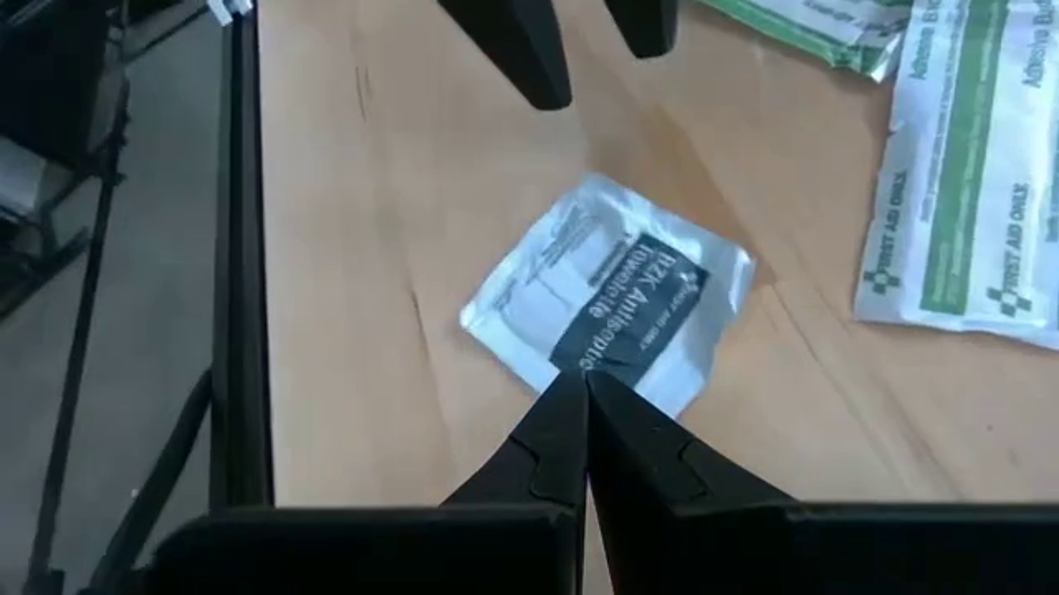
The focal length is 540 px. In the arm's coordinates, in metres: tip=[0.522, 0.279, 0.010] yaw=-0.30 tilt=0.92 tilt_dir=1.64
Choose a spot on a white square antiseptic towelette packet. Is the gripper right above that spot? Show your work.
White square antiseptic towelette packet: pixel (616, 295)
Spot straight below the gripper: (600, 395)
Gap right in the picture ≈ 0.006 m
Gap up in the picture ≈ 0.020 m
Picture right, in the arm's axes = (cos(yaw), sin(yaw)) = (cos(-0.30), sin(-0.30)) = (0.955, -0.296)
Picture up, in the arm's axes = (-sin(yaw), cos(yaw)) = (0.296, 0.955)
Move = gap right · picture right + gap up · picture up = 0.006 · (0.955, -0.296) + 0.020 · (0.296, 0.955) = (0.012, 0.017) m
Target = tip + move = (0.522, 0.279) + (0.012, 0.017) = (0.534, 0.296) m
Length of the move = √(0.012² + 0.017²) = 0.021 m
Lined up (within 0.02 m)? 0.021 ≥ 0.02, so no
